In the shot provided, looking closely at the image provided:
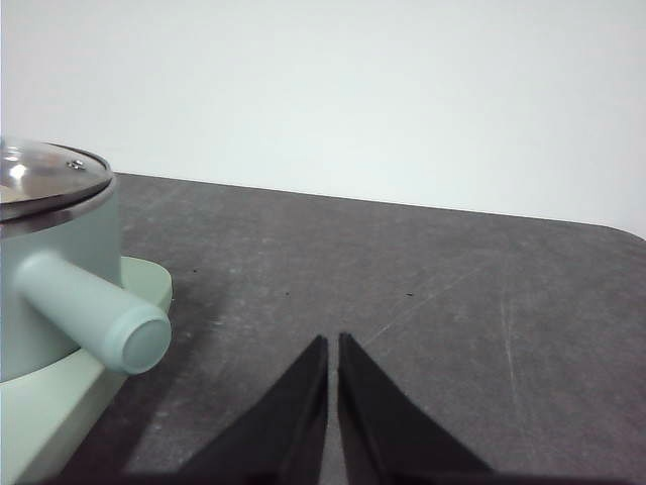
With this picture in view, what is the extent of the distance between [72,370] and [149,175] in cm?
55.6

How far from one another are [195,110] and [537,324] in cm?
56.3

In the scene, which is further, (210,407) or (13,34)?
(13,34)

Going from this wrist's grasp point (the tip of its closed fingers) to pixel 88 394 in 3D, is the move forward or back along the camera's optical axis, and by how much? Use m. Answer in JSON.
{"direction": "forward", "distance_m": 0.117}

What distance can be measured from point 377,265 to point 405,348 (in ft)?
0.51

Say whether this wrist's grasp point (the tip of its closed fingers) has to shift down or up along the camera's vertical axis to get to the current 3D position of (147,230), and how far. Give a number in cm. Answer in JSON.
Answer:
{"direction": "up", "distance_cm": 4.2}

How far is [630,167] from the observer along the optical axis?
2.293 feet

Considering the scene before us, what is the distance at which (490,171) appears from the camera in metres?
0.72

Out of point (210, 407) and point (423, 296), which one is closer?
point (210, 407)

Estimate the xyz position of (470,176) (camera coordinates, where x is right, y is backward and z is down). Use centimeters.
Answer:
(22.1, -72.2, -10.2)

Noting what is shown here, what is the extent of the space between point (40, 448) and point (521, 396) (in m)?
0.31

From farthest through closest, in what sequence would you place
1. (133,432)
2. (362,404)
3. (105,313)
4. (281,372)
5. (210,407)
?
1. (281,372)
2. (210,407)
3. (133,432)
4. (105,313)
5. (362,404)

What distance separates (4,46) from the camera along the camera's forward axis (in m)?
0.68

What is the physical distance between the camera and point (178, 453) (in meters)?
0.27

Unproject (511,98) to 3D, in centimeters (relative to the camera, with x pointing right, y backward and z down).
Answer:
(26.4, -67.0, -20.9)

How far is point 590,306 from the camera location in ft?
1.60

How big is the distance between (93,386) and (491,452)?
0.24 metres

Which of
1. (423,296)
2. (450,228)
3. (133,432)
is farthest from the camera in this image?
(450,228)

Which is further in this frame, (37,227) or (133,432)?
(133,432)

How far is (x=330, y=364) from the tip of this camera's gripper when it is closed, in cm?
24.6

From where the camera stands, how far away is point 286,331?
1.295ft

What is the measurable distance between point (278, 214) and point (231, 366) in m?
0.33

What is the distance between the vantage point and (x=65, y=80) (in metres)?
0.70

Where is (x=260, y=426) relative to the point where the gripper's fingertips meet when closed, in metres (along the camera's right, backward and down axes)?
(-0.013, 0.045, 0.002)

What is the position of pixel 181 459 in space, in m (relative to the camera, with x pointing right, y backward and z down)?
(-0.089, -0.270, 0.129)

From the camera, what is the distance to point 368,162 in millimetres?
723

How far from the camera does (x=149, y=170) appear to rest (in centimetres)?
75.0
